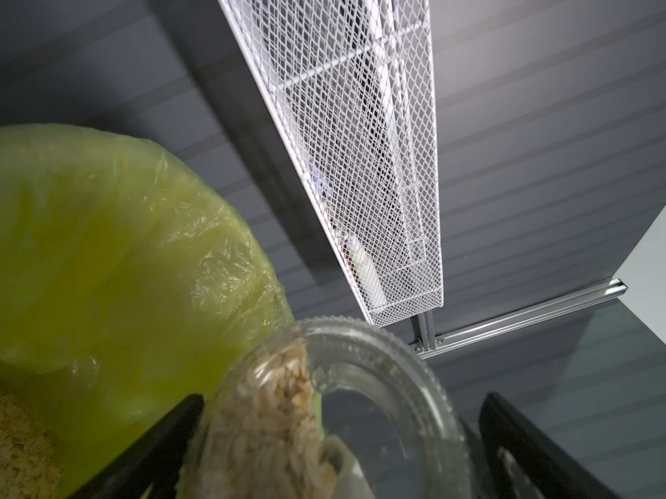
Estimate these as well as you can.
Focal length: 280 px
Question: What is the projected distance from the fingertips to the yellow-green bag located at x=113, y=288 along the approach direction, in millimeters? Format: JSON
Answer: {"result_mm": 97}

Question: The yellow-green bag located at x=113, y=288 - right of the hand or not? Format: JSON
Answer: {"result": false}

